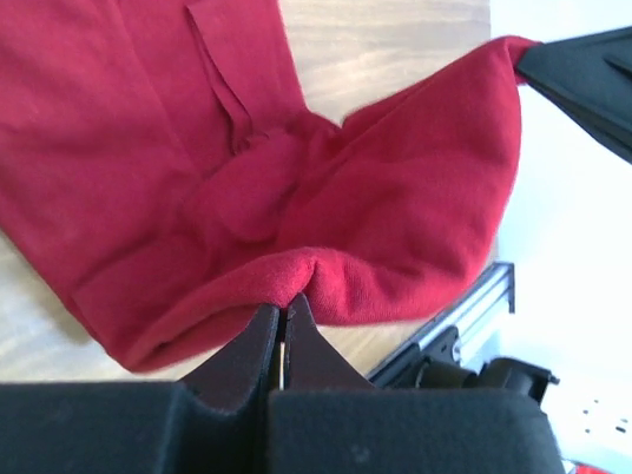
### How far does the camera sit from point x=277, y=68? Roughly is fine. Use a full sentence.
From the viewpoint of this photo, point x=277, y=68 is 344 mm away.

### Could you estimate how far point x=540, y=329 is from the camera? Roughly is fine. Use a full sentence.
The range from the camera to point x=540, y=329 is 770 mm.

### Verify: point x=290, y=54 has smaller depth from the camera than point x=511, y=143. Yes or no?
no

### Let me know how far beyond point x=597, y=93 point x=130, y=144 sits along the viewing direction. Roughly is fine. Use a full sentence.
The front-to-back separation from point x=597, y=93 back to point x=130, y=144 is 64 mm.

### So how far away from us is point x=12, y=26 in this picture? Roughly is fine. Use a full sentence.
Along the camera's viewing axis, point x=12, y=26 is 217 mm out.

### Point x=12, y=26 from point x=290, y=54, distance? Roughly is fine. Use a full sentence.
The estimated distance from point x=290, y=54 to point x=12, y=26 is 189 mm.

